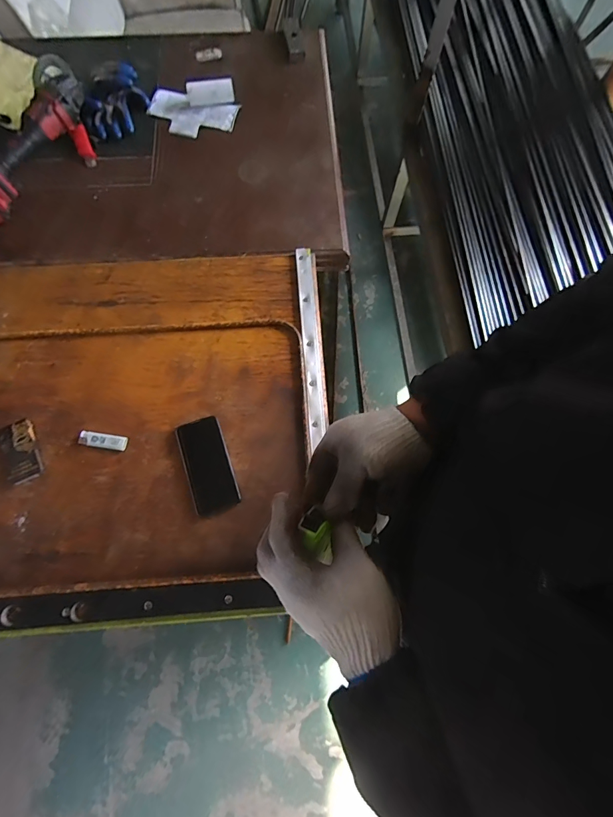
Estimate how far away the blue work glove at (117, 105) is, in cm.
86.3
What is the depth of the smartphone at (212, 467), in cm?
63.1
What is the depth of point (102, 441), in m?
0.64
